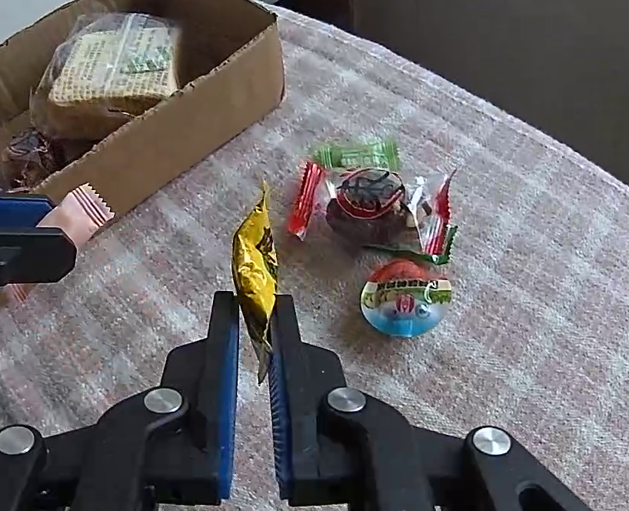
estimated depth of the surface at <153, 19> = 0.29 meters
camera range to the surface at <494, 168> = 0.27 meters
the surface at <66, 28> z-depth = 0.30 meters
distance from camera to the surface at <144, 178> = 0.25 meters
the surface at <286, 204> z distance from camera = 0.26 meters
